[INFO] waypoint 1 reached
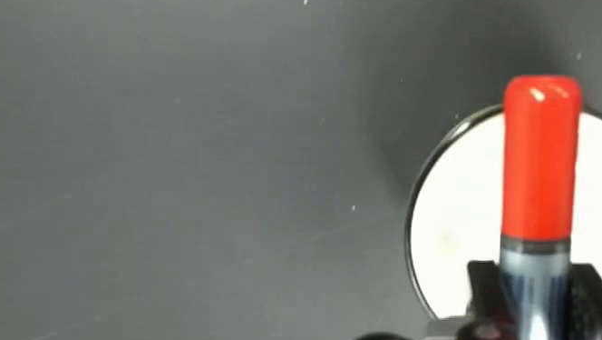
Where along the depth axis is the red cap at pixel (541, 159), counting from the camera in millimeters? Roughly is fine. ~148 mm
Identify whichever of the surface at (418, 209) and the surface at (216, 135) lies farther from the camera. the surface at (216, 135)
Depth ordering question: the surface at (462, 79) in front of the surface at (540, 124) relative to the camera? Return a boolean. false
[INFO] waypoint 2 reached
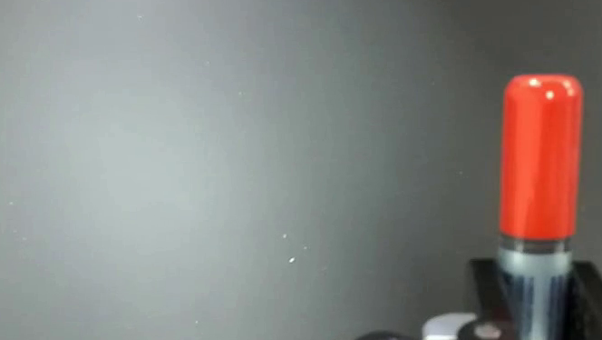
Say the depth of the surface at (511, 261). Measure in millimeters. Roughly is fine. ~152 mm
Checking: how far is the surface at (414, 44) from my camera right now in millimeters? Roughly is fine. ~382 mm
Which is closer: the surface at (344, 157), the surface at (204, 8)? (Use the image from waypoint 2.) the surface at (344, 157)
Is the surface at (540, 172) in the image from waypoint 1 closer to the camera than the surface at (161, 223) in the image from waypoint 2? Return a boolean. true
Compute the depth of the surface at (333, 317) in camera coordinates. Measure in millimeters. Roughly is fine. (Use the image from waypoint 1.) ~333 mm
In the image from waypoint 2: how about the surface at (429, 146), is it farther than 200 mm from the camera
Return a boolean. true
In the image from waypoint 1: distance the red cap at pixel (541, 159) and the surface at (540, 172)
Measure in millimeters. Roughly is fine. ~3 mm
